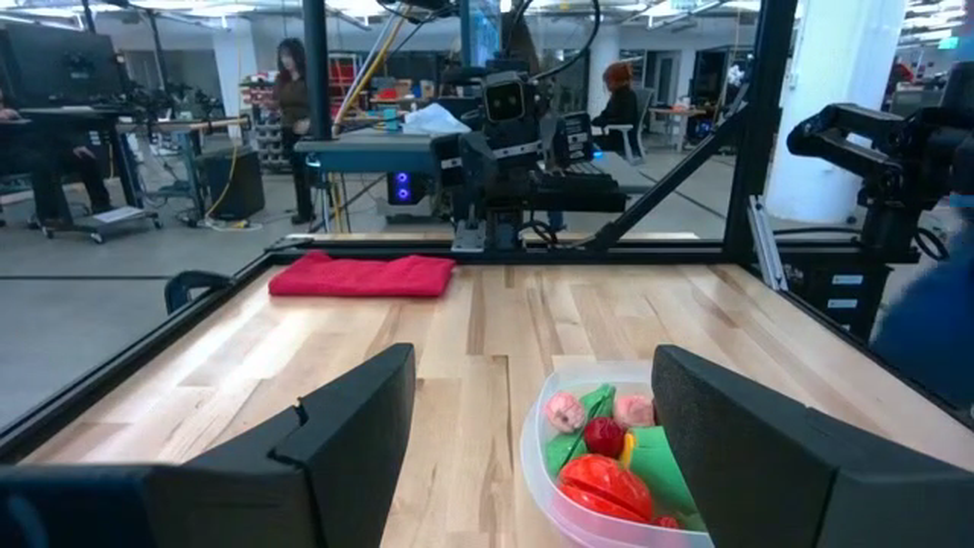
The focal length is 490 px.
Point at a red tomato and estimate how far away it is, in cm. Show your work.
Position in the image: (597, 481)
Endpoints: (565, 466), (652, 510)
Size in pixels = sqrt((652 - 565)^2 + (510 - 466)^2) = 97 px
True size ≈ 5.3 cm
Distance from the camera = focal length * true size / size in pixels = 490 * 5.3 / 97 = 26.8 cm
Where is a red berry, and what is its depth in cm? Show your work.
Position in the image: (603, 434)
Endpoints: (585, 431), (623, 441)
Size in pixels = sqrt((623 - 585)^2 + (441 - 431)^2) = 39 px
True size ≈ 2.6 cm
Distance from the camera = focal length * true size / size in pixels = 490 * 2.6 / 39 = 32.7 cm
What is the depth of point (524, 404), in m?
0.45
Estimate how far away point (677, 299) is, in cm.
69.4
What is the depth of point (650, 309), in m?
0.66
